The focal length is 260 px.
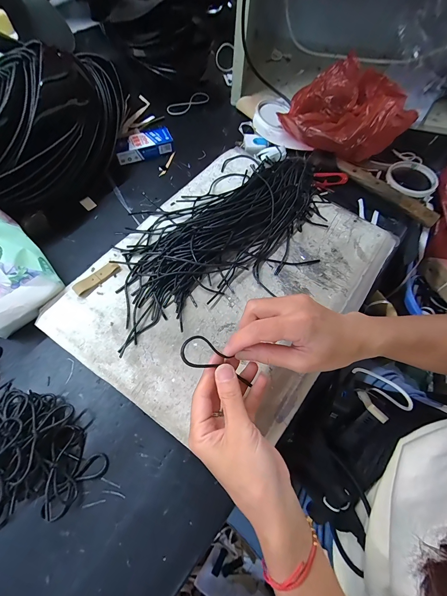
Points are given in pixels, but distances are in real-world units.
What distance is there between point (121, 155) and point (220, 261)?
28.3 cm

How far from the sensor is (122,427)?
0.964 ft

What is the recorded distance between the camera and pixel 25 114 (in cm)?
32.0

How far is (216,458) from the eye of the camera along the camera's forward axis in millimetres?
207

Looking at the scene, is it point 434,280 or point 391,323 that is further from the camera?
point 434,280

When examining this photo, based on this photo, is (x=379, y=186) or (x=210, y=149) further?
(x=210, y=149)

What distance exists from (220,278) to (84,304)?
17.3 cm

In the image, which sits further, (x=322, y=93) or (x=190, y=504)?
(x=322, y=93)

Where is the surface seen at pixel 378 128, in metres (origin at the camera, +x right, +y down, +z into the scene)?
(0.234, -0.255, 0.398)

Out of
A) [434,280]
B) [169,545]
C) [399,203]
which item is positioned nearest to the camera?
[169,545]

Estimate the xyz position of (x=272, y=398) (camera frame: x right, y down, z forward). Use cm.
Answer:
(5.4, 11.0, 29.1)

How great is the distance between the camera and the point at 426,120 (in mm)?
542

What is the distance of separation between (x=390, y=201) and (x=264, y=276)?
27.5 centimetres

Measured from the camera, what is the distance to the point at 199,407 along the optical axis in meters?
0.228

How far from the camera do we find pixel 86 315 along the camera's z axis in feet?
1.048

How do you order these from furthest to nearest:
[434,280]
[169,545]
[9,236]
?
1. [434,280]
2. [9,236]
3. [169,545]

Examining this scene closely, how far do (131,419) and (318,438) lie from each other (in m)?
0.237

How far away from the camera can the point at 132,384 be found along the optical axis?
0.290m

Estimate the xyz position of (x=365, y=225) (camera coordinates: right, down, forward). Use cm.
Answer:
(21.7, -11.0, 40.3)

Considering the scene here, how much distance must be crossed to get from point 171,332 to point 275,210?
0.221 metres

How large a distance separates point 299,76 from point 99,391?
30.03 inches

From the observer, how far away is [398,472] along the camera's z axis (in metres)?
0.275

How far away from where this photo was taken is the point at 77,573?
0.240m
